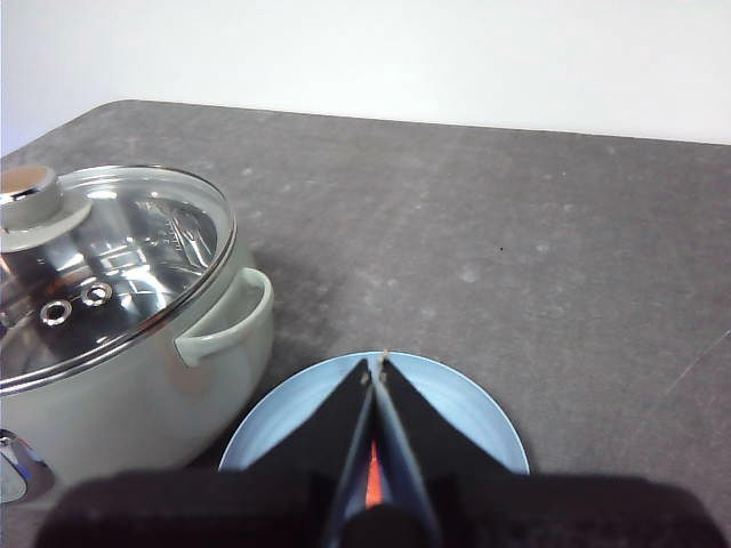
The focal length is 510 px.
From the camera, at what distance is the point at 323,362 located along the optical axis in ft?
1.324

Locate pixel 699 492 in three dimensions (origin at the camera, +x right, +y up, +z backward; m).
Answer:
(0.206, -0.140, -0.326)

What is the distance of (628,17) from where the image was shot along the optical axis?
61.8cm

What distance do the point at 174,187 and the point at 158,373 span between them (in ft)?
0.602

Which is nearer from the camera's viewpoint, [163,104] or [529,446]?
[529,446]

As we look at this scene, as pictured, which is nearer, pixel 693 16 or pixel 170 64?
pixel 693 16

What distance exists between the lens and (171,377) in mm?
306

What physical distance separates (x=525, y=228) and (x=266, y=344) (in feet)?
1.026

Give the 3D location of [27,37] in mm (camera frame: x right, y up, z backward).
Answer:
(-651, 443, -963)

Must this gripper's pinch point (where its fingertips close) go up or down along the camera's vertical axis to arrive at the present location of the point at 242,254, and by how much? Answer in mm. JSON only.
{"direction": "up", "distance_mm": 39}

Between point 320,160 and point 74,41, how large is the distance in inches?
22.76

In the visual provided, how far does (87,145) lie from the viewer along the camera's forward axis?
32.59 inches

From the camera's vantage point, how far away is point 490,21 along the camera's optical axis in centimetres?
67.6

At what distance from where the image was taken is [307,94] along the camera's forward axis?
2.767 feet

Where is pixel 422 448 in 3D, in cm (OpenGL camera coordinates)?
(0.8, -2.9, -8.6)

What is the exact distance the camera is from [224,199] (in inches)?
15.17

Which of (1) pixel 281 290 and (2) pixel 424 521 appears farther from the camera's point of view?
(1) pixel 281 290

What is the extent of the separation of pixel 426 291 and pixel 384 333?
6.7 centimetres

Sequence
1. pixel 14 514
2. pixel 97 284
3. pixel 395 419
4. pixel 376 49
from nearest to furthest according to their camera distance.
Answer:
1. pixel 395 419
2. pixel 14 514
3. pixel 97 284
4. pixel 376 49

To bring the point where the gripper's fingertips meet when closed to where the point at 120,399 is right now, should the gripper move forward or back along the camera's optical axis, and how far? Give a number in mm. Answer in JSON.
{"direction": "forward", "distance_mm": 156}

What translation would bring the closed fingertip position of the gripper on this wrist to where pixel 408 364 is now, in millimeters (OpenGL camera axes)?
(26, -46, -267)

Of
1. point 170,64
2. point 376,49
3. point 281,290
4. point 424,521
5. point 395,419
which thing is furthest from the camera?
point 170,64

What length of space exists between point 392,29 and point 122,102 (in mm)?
557

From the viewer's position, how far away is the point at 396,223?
1.927 feet

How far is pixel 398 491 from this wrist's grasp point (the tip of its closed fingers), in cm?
4.2

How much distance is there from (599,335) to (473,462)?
0.392 m

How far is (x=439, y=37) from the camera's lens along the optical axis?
2.338 feet
